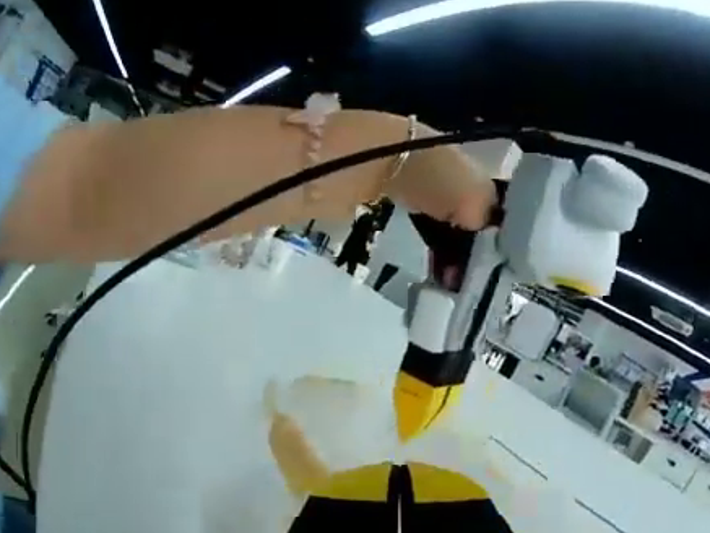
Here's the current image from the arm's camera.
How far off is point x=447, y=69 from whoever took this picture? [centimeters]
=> The picture puts point x=447, y=69 at a depth of 298 centimetres.
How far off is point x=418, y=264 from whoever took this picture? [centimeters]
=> The picture puts point x=418, y=264 at a depth of 343 centimetres.
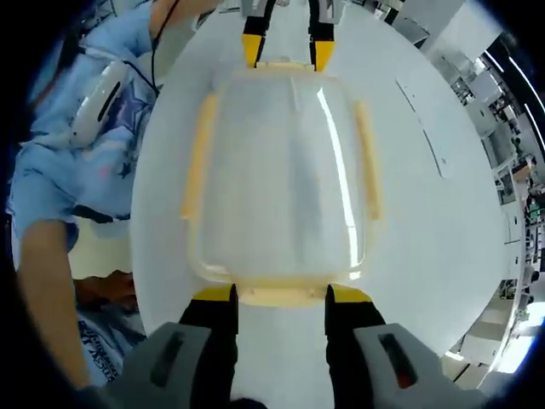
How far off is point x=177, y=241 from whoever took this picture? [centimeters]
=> The picture puts point x=177, y=241 at a depth of 18 centimetres.
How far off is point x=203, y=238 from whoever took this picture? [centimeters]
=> The picture puts point x=203, y=238 at a depth of 18 centimetres.
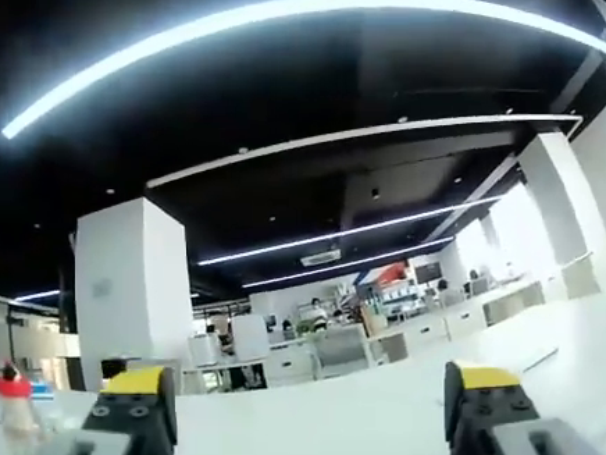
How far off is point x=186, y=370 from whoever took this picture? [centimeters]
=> The picture puts point x=186, y=370 at a depth of 240 centimetres.
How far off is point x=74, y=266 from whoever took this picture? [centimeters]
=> The picture puts point x=74, y=266 at a depth of 306 centimetres.
